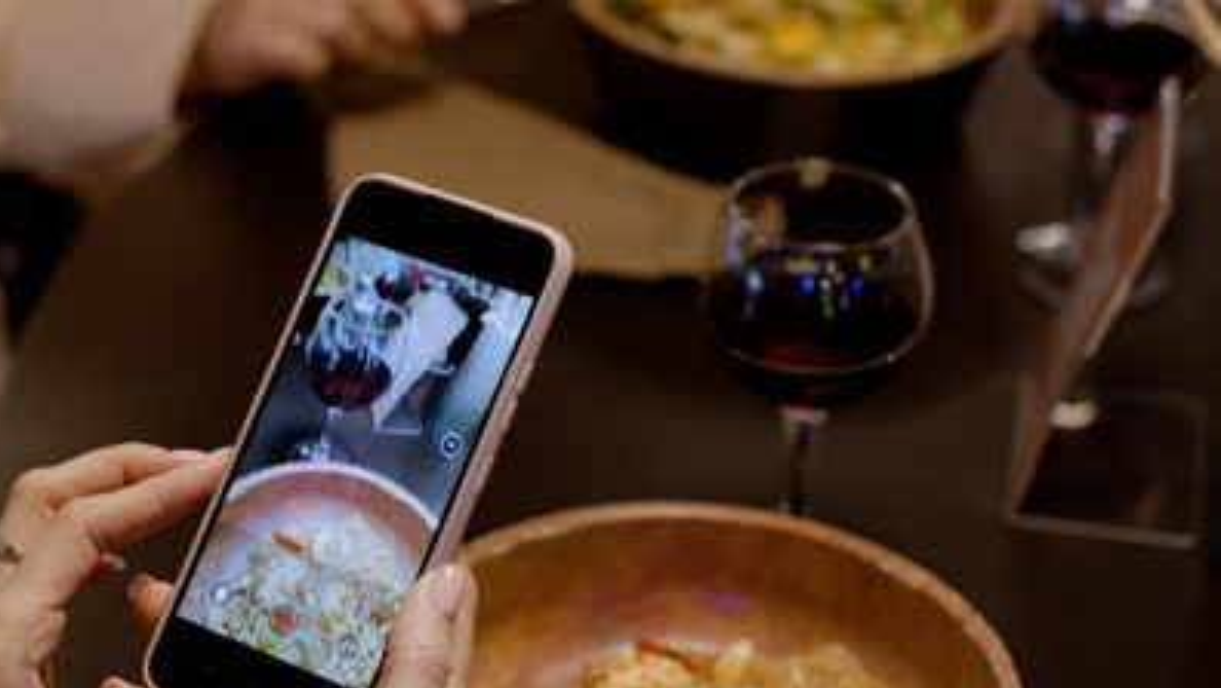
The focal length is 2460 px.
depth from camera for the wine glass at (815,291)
Roughly 100.4cm.
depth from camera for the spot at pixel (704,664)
Roughly 97.2cm.
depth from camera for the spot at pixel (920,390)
Roughly 115.3cm.
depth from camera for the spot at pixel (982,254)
Roughly 125.1cm.
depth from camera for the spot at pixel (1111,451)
Roughly 110.4cm.
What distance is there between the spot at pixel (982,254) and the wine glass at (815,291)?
Roughly 27.4cm.
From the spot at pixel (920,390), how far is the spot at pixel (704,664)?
Roughly 24.2cm.
